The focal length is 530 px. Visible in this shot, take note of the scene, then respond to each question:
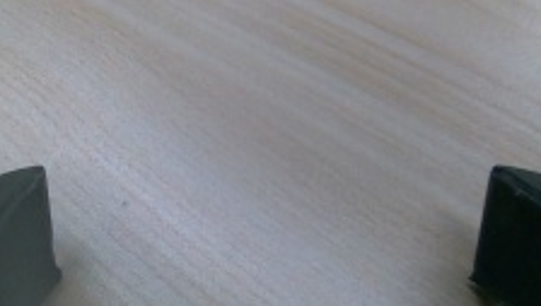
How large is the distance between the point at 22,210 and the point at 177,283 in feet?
0.12

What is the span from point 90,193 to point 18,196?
0.03m

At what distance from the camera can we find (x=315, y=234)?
109mm

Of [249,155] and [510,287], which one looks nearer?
[510,287]

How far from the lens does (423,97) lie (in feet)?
0.42

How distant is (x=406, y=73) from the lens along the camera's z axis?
131 mm

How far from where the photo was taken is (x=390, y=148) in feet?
0.39

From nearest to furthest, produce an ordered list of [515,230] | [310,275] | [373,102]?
[515,230] → [310,275] → [373,102]

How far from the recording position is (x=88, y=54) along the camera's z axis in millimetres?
126

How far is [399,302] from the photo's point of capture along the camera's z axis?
0.339ft

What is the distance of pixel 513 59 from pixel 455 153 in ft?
0.11

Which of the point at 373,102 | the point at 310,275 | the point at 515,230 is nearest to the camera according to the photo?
the point at 515,230

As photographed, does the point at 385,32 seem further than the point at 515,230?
Yes

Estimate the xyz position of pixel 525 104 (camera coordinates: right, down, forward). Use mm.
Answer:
(59, -11, 129)

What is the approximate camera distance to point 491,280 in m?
0.10

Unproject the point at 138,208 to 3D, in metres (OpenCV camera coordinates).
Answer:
(-0.028, 0.012, 0.108)

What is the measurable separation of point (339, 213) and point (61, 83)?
0.233ft

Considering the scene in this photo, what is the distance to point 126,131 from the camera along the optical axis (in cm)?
11.7

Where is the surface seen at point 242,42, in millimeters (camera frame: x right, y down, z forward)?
(-7, -28, 131)

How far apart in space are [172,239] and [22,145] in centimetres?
4.1

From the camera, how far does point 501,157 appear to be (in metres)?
0.12

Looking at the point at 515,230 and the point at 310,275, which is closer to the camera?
the point at 515,230

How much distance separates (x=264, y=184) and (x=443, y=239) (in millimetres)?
38
